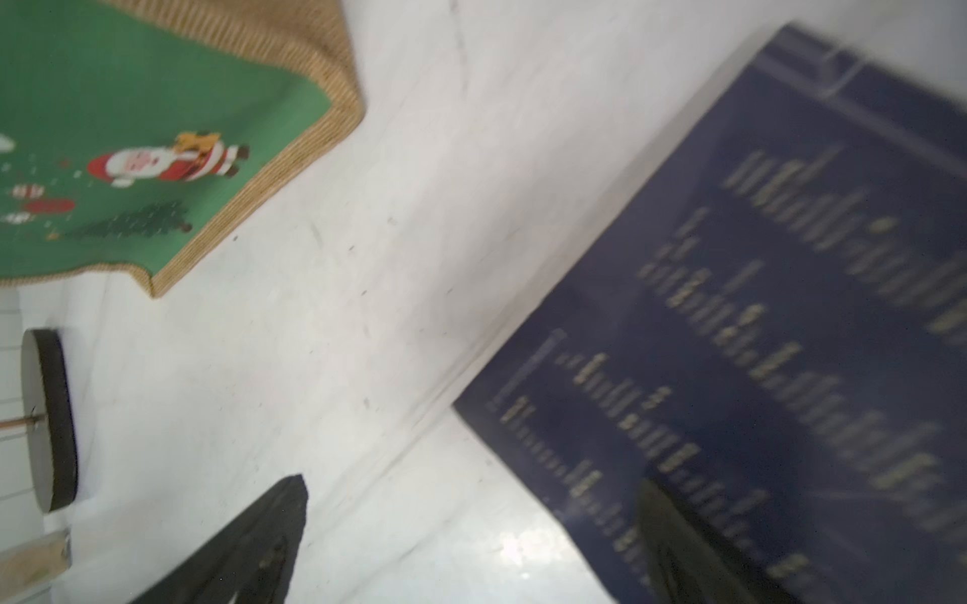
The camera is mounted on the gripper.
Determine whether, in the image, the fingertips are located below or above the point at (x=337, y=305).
below

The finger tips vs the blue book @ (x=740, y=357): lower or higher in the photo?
lower

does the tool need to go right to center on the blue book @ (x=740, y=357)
yes

